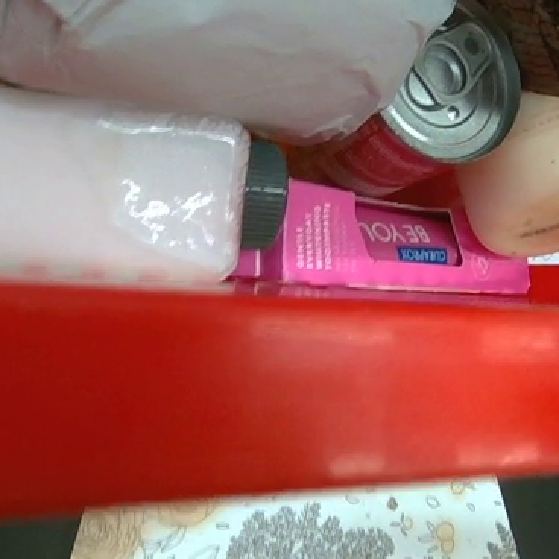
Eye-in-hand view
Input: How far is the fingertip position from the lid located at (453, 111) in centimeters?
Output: about 10.9 centimeters
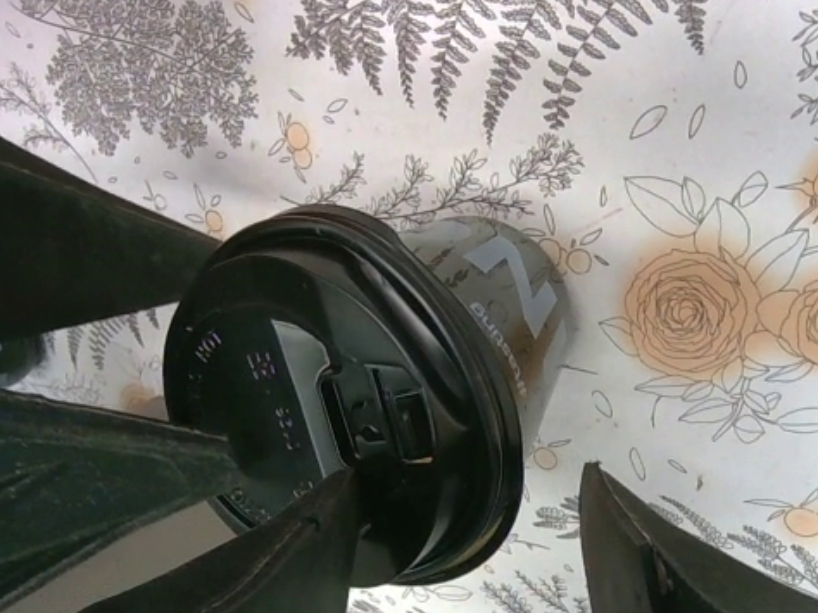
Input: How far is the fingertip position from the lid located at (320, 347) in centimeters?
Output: about 4.3 centimeters
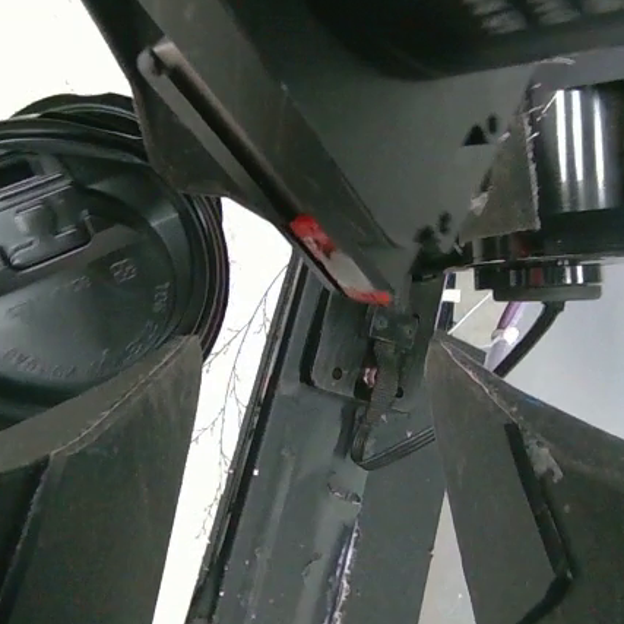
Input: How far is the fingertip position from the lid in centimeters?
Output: about 8.5 centimeters
